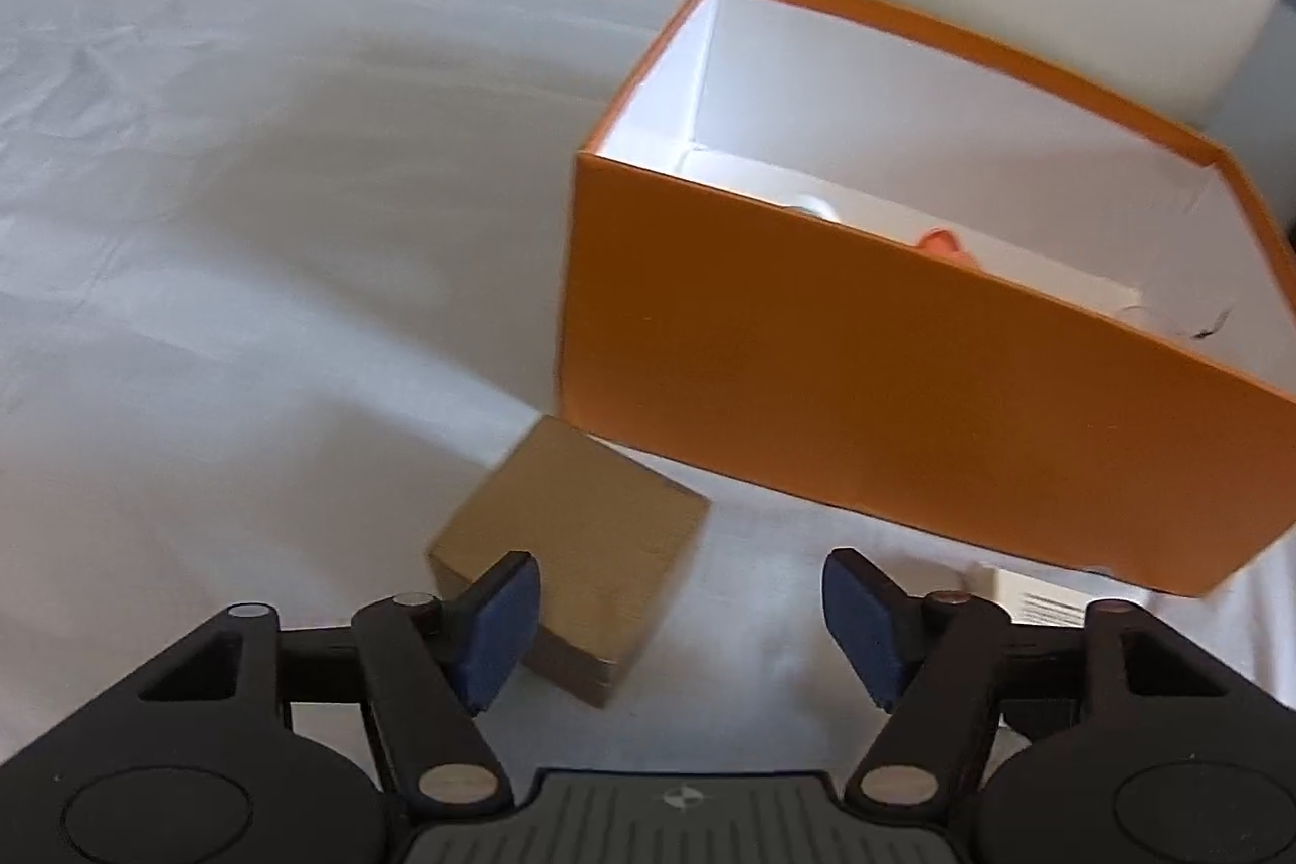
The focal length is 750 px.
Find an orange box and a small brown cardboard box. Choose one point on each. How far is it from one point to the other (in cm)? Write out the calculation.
Orange box: pixel (1132, 393), depth ≈ 19.5 cm
Small brown cardboard box: pixel (607, 530), depth ≈ 19.9 cm
Difference across the image ≈ 15.8 cm
Depth difference = 19.9 − 19.5 = 0.4 cm
Total distance = √(difference across the image² + depth difference²) = √(15.8² + 0.4²) = 15.8 cm
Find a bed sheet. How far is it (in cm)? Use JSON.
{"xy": [222, 194], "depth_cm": 31.9}
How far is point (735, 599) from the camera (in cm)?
23.5
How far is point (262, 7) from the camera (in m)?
0.471
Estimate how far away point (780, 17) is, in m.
0.342
